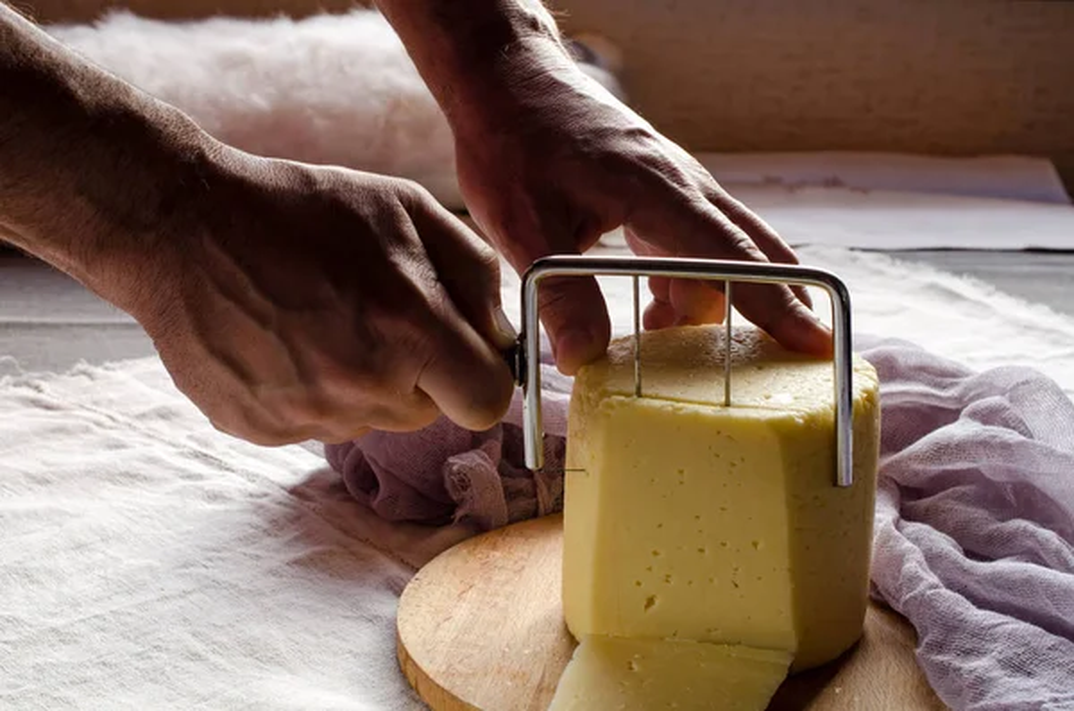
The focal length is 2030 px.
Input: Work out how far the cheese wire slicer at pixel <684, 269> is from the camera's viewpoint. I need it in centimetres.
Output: 73.2 centimetres.
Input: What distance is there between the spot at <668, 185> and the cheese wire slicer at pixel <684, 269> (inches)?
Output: 4.8 inches.
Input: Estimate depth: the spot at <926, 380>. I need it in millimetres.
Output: 947 millimetres.
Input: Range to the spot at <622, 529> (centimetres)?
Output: 78.1 centimetres.
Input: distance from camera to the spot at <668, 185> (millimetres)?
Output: 849 millimetres.
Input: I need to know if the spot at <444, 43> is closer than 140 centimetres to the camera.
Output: Yes.
